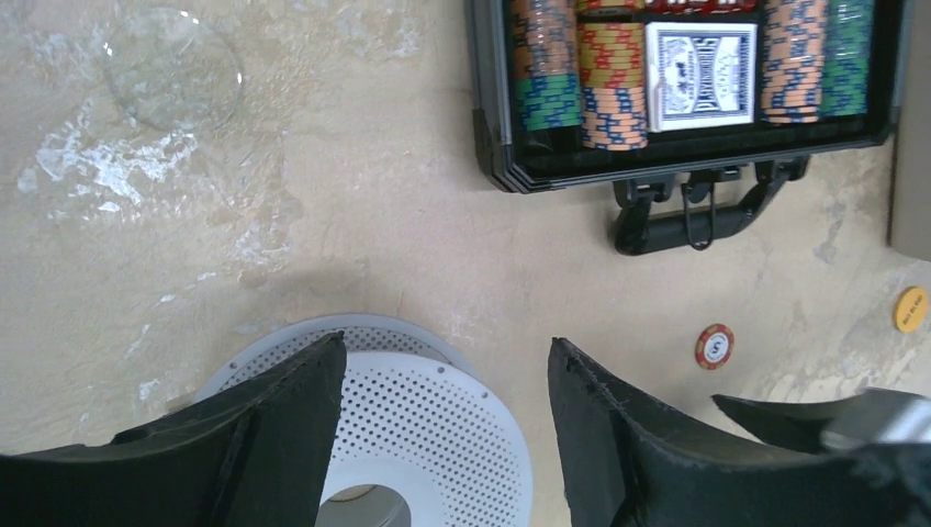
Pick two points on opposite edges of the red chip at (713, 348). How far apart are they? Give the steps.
True size ≈ 4.1 cm
Opposite edges: (704, 368), (725, 325)
Size in pixels = √((725 − 704)² + (368 − 325)²) = 48 px
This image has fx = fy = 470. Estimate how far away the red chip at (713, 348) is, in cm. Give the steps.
Depth = focal length × true size / size in pixels = 470 × 4.1 / 48 = 40.1 cm
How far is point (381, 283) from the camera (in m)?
0.288
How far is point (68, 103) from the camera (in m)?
0.219
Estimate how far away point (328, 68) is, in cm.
25.4
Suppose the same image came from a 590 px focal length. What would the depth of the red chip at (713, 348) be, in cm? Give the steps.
Depth = focal length × true size / size in pixels = 590 × 4.1 / 48 = 50.4 cm
